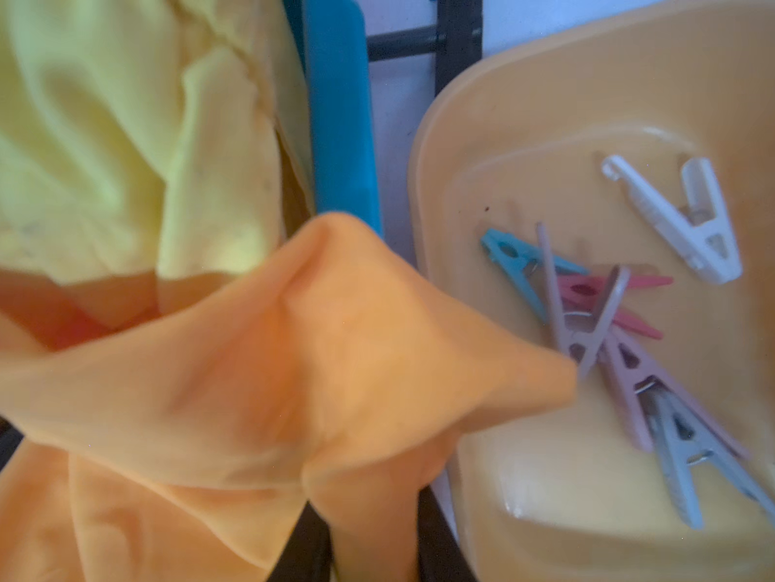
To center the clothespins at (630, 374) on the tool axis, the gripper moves 5.1 in to the right and 0.8 in down.
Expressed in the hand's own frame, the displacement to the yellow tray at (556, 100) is 3.5 in to the right, 3.7 in up and 4.9 in forward.
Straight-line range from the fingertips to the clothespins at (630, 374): 5.8 in.
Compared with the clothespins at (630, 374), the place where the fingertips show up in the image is lower.
